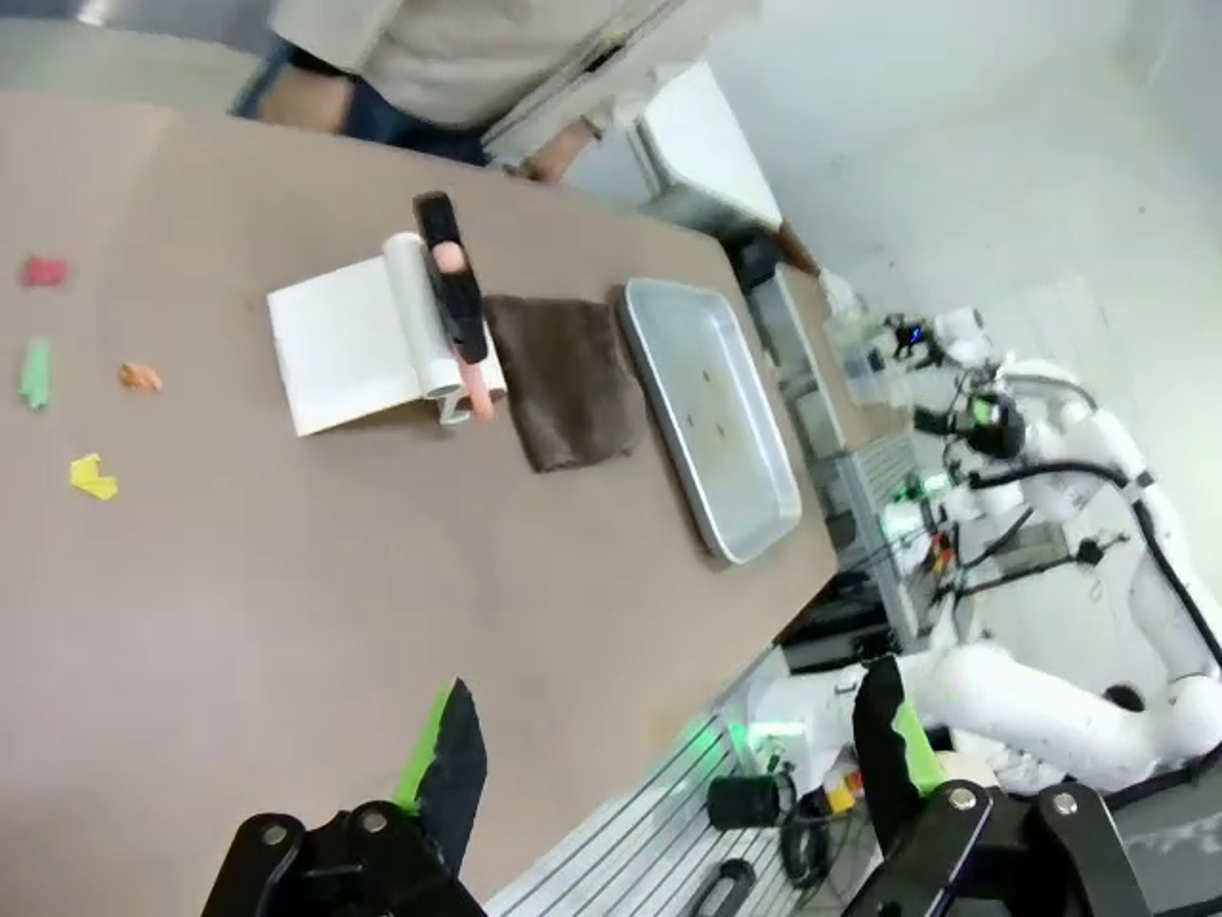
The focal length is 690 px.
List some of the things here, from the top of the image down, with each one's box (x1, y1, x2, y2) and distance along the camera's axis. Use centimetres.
white paper notepad: [267, 233, 506, 436]; 42.3 cm
red piece: [23, 256, 69, 287]; 28.6 cm
gray plastic tray: [621, 279, 802, 564]; 90.4 cm
brown cloth: [485, 296, 645, 472]; 65.0 cm
green piece: [19, 338, 52, 411]; 27.7 cm
orange piece: [118, 363, 162, 394]; 33.3 cm
yellow piece: [69, 453, 118, 501]; 29.4 cm
yellow piece: [825, 781, 855, 814]; 102.6 cm

